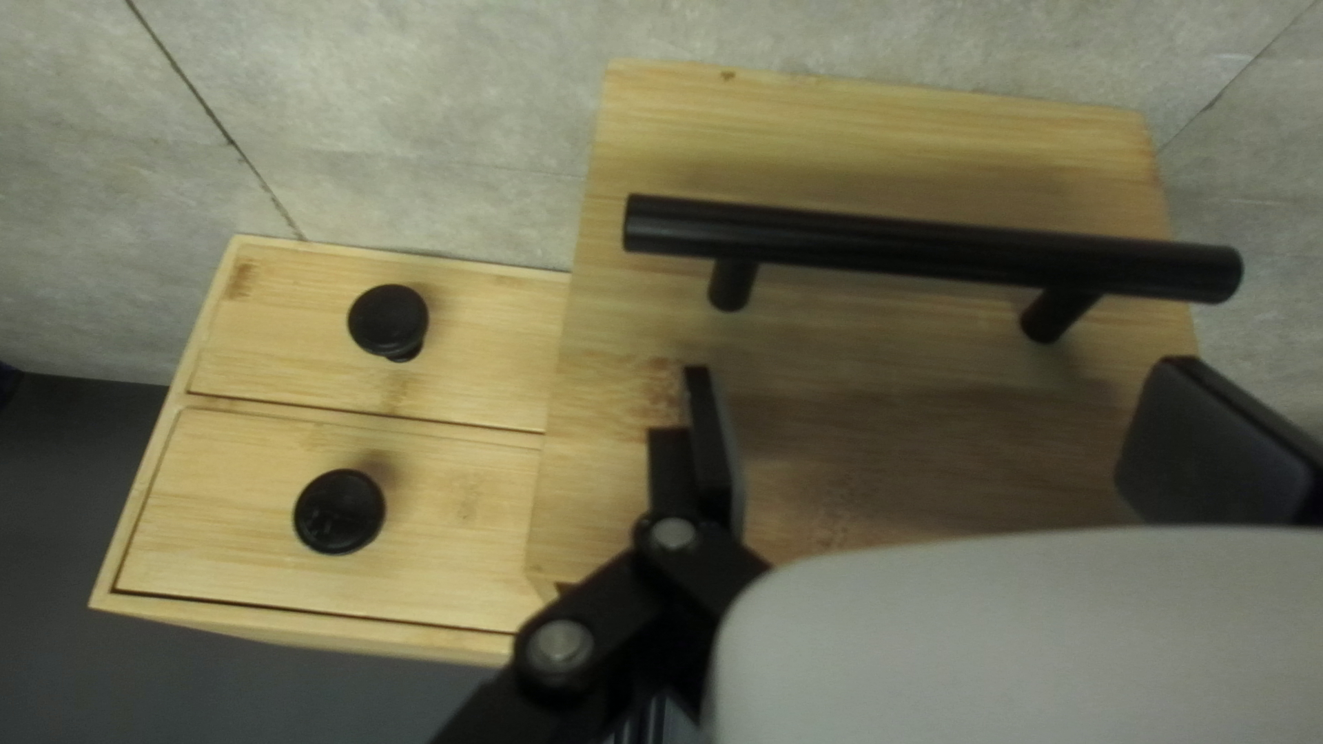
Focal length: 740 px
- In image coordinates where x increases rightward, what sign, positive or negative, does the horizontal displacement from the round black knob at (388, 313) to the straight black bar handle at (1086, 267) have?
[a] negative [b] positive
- [b] positive
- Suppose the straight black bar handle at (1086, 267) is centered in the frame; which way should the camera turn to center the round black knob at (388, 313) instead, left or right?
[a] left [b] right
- [a] left
